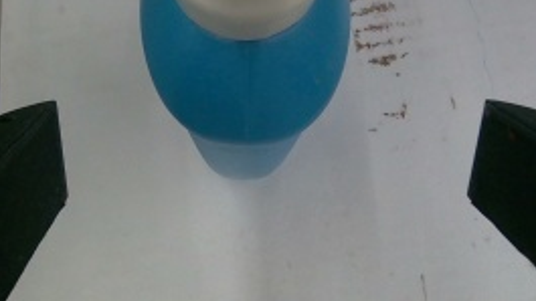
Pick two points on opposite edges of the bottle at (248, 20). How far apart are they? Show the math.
True span ~ 4.9 cm
Edge pixels: (142, 20), (348, 20)
Span in the image = 348 - 142 = 206 px
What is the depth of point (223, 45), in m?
0.09
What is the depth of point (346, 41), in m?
0.11
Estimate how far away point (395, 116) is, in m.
0.26
